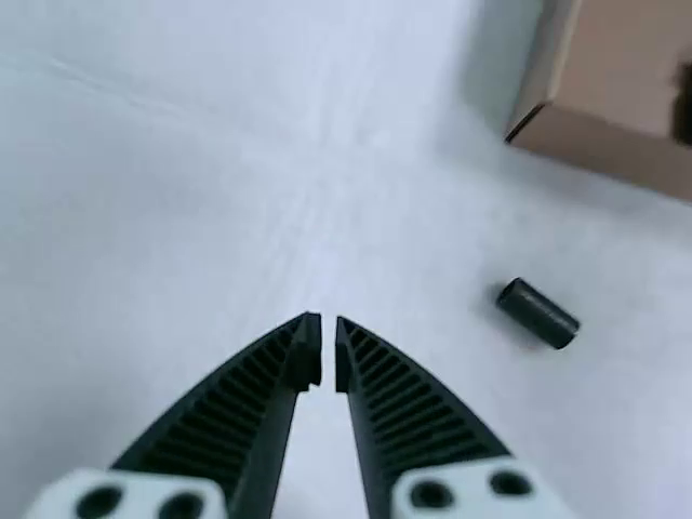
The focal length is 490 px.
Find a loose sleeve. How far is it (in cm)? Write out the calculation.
Pixel: (537, 314)
Edges: (526, 329), (548, 299)
Size in the image = sqrt((548 - 526)^2 + (329 - 299)^2) = 37 px
True size ≈ 1.7 cm
Depth = focal length * true size / size in the image = 490 * 1.7 / 37 = 22.5 cm
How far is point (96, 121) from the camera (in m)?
0.254
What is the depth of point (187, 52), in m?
0.261
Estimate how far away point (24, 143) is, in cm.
25.1
